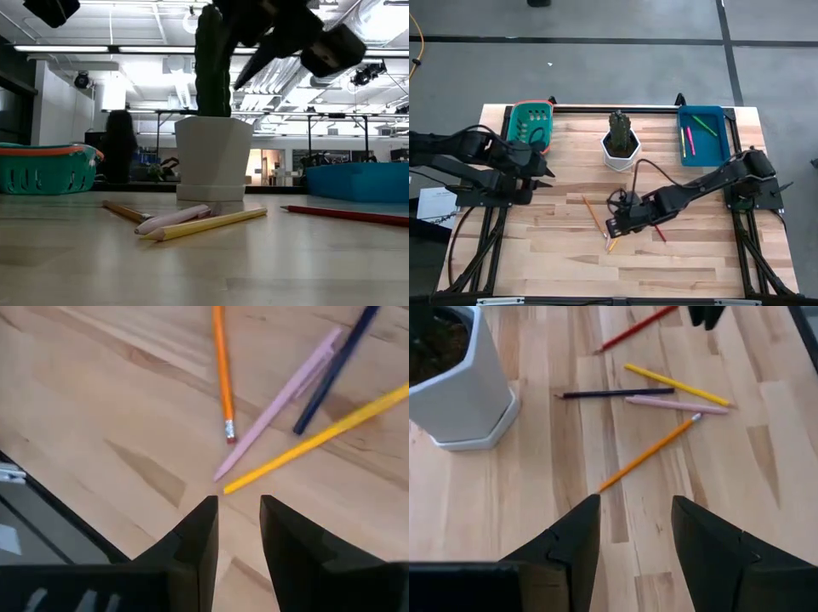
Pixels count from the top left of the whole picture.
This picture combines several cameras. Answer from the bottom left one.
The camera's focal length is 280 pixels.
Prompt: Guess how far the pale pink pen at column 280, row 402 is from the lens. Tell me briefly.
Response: It's about 19.7 cm away.

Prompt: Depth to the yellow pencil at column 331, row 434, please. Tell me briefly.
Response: Maybe 18.5 cm.

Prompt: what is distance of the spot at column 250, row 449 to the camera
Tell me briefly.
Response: The camera is 21.9 cm from the spot at column 250, row 449.

